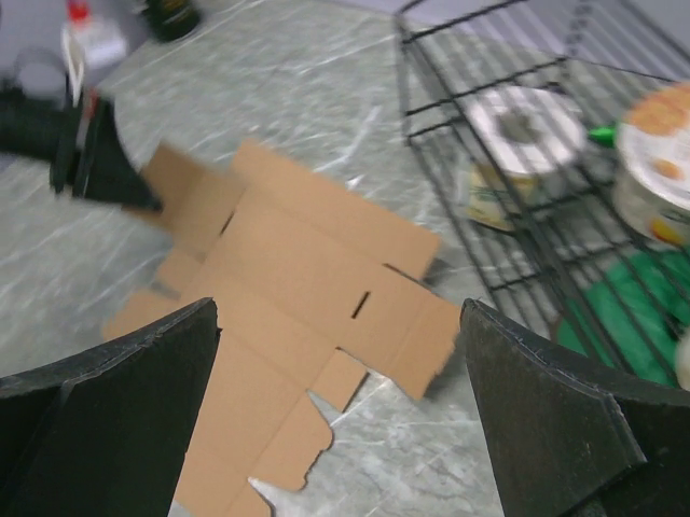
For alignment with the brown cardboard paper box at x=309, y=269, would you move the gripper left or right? left
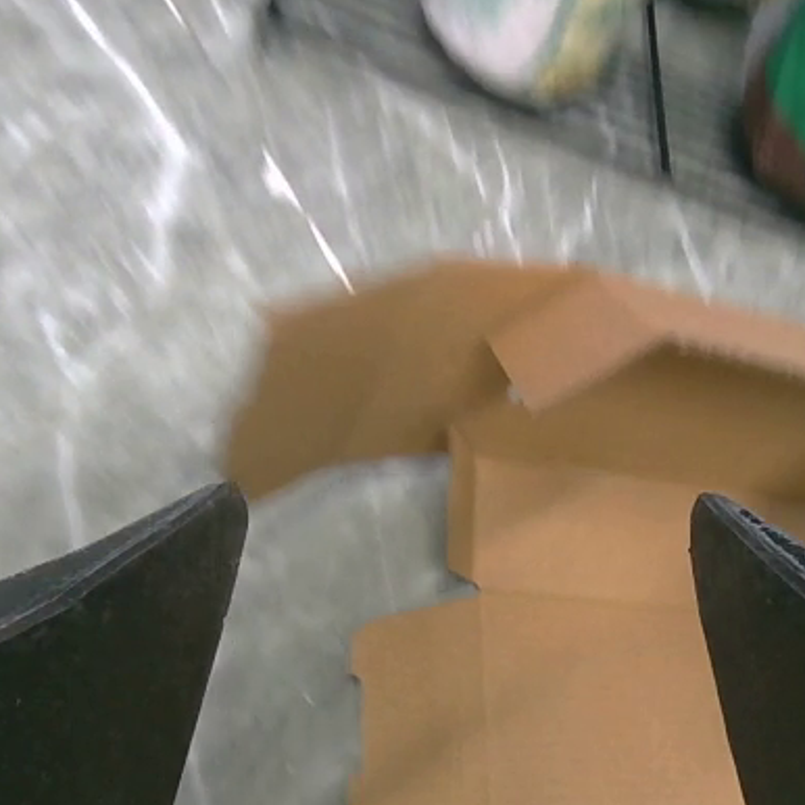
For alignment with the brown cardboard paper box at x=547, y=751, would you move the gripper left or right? right
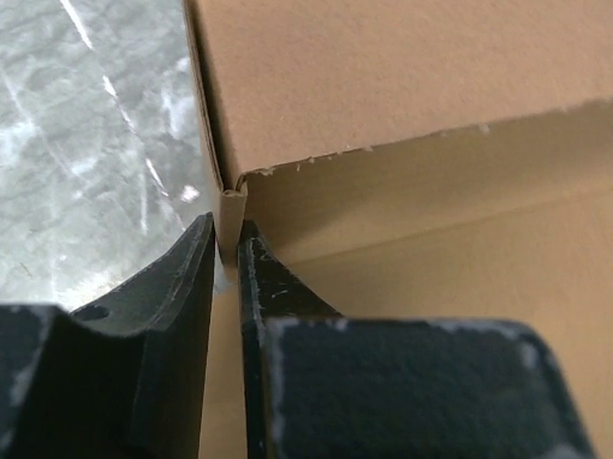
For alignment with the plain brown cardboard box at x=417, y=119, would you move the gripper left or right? right
